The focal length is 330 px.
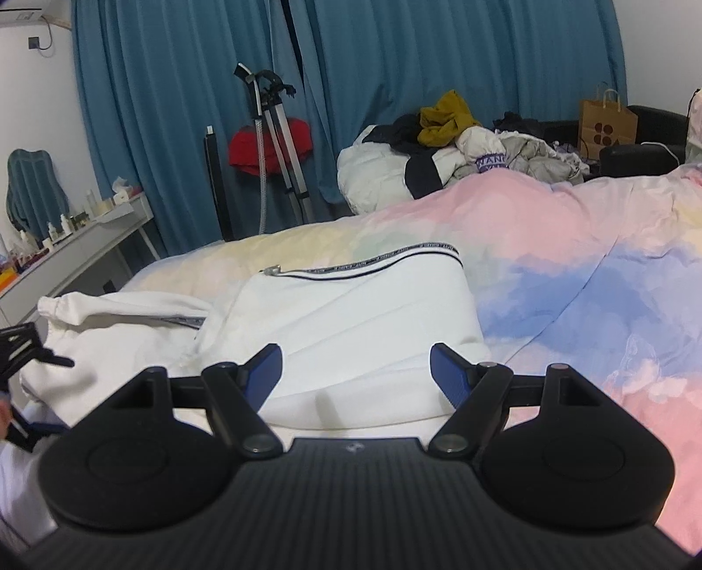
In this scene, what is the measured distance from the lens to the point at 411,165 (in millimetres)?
1061

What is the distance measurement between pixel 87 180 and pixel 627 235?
7.869 feet

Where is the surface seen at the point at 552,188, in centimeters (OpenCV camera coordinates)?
(36.5, -16.4, 51.4)

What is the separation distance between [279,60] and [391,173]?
853 mm

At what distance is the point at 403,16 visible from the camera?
3.700 feet

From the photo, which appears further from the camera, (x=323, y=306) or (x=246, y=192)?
(x=246, y=192)

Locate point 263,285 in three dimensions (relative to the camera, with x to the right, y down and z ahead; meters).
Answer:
(-0.107, 0.011, 0.364)

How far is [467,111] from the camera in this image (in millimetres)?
1138

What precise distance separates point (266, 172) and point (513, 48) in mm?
1359

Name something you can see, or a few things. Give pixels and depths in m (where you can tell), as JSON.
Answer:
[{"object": "tripod", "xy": [278, 144]}, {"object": "white desk", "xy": [84, 250], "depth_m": 1.063}]

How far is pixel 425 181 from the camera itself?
1007 millimetres

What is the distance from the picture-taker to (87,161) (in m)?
1.432

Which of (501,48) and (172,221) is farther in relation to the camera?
(172,221)

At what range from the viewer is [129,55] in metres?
1.169

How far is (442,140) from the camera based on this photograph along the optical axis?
1051 mm

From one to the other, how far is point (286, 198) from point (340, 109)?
511 mm

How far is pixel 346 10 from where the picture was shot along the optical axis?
112.0 cm

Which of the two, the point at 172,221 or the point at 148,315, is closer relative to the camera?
the point at 148,315
